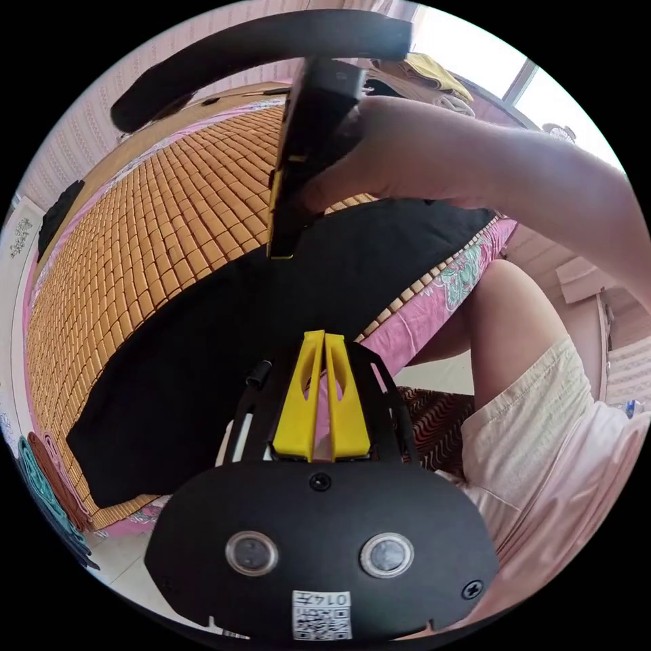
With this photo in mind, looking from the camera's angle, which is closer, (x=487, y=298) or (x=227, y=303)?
(x=227, y=303)

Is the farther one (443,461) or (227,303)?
(443,461)

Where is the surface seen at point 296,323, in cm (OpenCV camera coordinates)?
(-4.0, -1.2, 23.7)

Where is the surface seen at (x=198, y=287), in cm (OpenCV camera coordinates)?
(-17.8, -6.2, 22.2)

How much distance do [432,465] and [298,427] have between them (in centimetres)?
40.4

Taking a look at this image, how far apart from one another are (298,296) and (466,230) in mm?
420

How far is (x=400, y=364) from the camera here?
0.275 m

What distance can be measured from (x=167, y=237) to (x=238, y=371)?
1.022 ft

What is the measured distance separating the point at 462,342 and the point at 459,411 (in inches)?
7.61

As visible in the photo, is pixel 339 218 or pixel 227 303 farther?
pixel 339 218

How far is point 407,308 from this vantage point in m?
0.271

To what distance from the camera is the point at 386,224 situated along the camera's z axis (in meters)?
0.298

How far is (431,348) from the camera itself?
0.545m

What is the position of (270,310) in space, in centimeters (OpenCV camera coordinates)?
(-7.4, -2.8, 23.5)

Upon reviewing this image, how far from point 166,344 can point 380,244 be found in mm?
345

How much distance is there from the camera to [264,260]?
24.6 cm

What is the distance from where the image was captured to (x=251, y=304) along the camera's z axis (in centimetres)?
23.1

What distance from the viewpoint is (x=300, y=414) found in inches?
2.83

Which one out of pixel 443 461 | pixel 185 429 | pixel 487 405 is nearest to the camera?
pixel 185 429

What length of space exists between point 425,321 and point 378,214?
20.8cm

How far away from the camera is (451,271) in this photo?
307mm

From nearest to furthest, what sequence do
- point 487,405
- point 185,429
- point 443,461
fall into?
point 185,429, point 487,405, point 443,461

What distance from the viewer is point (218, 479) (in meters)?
0.043
